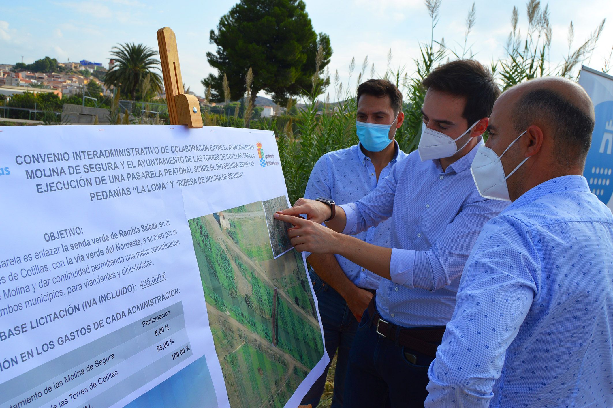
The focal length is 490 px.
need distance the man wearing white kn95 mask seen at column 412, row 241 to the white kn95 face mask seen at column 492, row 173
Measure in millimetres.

359 millimetres

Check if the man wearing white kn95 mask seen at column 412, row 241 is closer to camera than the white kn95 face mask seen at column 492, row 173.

no

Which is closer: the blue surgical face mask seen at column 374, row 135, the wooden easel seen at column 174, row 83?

the wooden easel

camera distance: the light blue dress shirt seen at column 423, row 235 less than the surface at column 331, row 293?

yes

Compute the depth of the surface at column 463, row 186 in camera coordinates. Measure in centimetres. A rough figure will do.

136 centimetres

